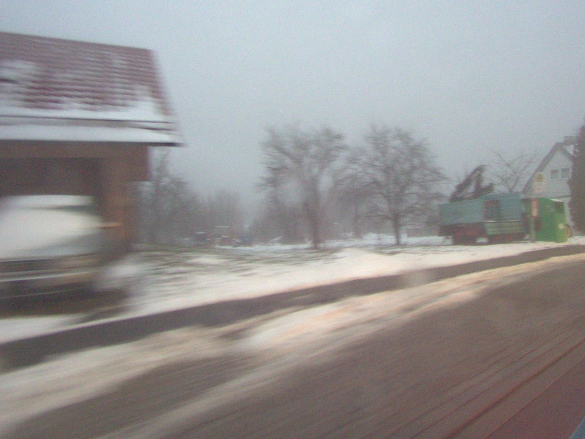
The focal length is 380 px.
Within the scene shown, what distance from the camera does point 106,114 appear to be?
8.91 meters

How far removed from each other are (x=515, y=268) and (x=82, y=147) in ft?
36.2

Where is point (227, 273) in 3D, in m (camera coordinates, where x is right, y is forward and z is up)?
(-1.27, 7.49, -1.02)

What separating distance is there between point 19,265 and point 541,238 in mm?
19559

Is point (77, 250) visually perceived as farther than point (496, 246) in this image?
No

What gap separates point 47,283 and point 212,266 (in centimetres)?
333

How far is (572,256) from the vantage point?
12504mm

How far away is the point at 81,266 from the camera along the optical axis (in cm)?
530

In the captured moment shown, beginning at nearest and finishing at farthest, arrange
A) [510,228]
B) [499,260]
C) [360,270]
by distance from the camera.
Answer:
[360,270]
[499,260]
[510,228]

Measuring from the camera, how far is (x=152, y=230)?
123 ft

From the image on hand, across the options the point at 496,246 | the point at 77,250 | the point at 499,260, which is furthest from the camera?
the point at 496,246

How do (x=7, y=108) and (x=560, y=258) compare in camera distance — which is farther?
(x=560, y=258)

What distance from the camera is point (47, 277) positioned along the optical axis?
4.98m

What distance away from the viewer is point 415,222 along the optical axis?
20.0m

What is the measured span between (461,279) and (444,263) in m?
1.92

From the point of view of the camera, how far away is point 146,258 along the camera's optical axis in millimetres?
8463

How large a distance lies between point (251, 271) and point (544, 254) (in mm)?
10476

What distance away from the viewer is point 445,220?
58.9 feet

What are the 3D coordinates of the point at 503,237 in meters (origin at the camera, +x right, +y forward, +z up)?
(9.80, 17.01, -0.80)

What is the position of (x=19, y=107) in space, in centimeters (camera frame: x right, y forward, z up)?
(-611, 868, 241)

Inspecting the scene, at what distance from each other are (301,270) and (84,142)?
538cm

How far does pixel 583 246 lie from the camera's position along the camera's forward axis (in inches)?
604

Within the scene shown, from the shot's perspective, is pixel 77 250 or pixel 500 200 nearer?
pixel 77 250
